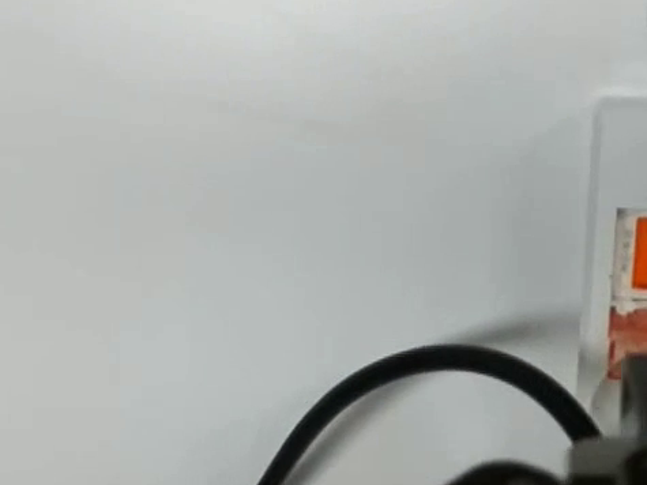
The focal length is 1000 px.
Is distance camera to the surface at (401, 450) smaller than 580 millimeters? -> Yes
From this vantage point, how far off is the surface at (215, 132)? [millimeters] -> About 326 millimeters
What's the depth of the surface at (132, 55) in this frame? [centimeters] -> About 32.9 centimeters
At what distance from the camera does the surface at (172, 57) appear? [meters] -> About 0.325 meters
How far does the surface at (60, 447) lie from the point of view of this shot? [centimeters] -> About 36.9 centimeters
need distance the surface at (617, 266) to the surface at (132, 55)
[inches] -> About 6.5 inches
